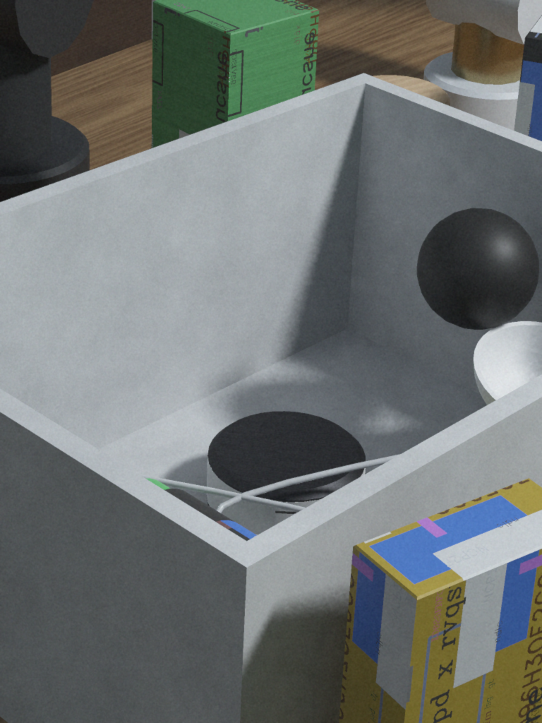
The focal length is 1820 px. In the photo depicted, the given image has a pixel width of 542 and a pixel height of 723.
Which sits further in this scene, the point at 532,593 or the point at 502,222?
the point at 502,222

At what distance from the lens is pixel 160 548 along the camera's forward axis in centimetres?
69.8

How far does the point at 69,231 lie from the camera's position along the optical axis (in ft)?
3.100

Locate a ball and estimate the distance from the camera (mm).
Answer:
(478, 268), 962 mm

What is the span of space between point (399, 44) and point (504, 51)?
200 millimetres

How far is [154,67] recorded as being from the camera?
1121mm

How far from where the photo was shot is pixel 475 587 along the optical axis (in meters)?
0.662

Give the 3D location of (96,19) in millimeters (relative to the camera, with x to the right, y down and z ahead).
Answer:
(-355, -695, 3692)

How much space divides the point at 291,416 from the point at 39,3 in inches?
15.02

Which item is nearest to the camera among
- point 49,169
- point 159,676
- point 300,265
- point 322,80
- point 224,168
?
point 159,676

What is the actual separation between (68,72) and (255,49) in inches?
19.01

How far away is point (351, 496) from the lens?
705 mm

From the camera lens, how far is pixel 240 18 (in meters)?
1.081

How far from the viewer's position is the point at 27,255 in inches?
36.58

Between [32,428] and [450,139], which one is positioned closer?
[32,428]

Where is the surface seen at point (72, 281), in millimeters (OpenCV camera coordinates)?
(-105, -42, 961)

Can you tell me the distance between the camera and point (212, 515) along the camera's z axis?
0.867 metres

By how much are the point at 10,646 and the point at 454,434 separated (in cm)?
22.3
